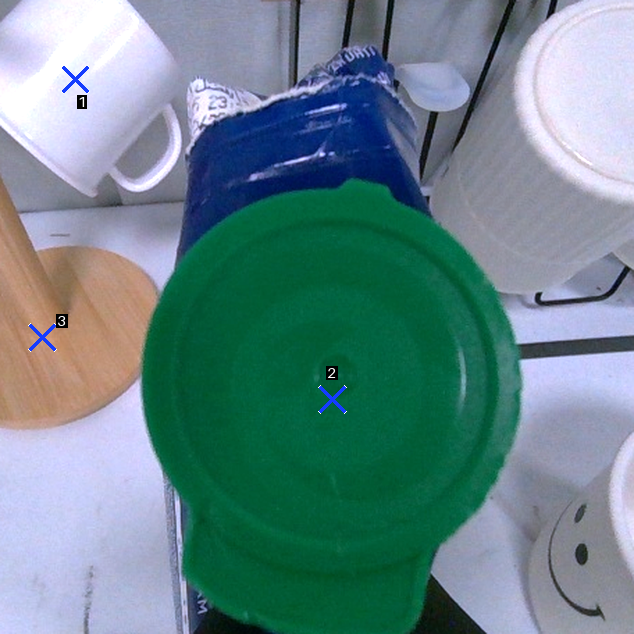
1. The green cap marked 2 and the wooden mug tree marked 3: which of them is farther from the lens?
The wooden mug tree
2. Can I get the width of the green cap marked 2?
0.037 metres
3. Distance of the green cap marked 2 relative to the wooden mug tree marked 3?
0.273 metres
